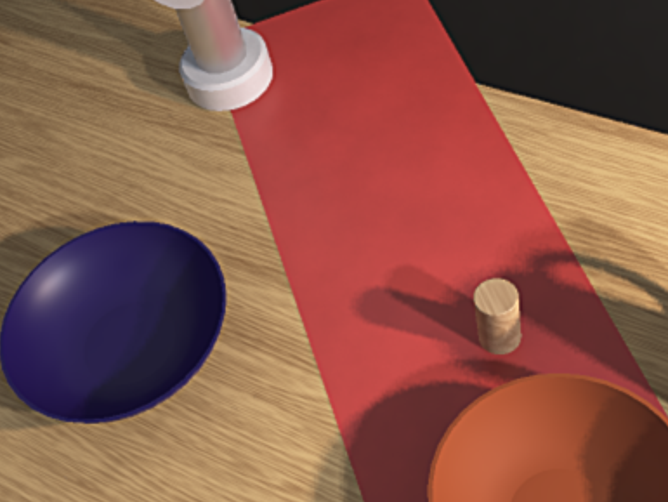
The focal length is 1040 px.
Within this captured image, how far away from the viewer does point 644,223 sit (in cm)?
83.3

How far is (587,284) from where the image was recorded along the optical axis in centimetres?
80.9

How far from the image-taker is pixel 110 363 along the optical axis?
841 millimetres

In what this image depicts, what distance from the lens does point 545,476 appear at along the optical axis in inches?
28.35

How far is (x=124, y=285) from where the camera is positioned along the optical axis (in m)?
0.882

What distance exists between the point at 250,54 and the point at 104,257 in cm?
24.5

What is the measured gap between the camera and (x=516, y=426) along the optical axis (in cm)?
72.7

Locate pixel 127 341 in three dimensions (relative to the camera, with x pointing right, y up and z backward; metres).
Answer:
(-0.170, -0.074, -0.852)

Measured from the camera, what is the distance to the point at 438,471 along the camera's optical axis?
69.2cm

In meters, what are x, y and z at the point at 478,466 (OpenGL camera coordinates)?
(0.098, -0.147, -0.718)

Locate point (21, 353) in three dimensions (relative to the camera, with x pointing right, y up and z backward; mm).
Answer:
(-251, -82, -832)

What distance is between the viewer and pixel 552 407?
72.4 centimetres

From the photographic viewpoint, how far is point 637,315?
78.6 cm
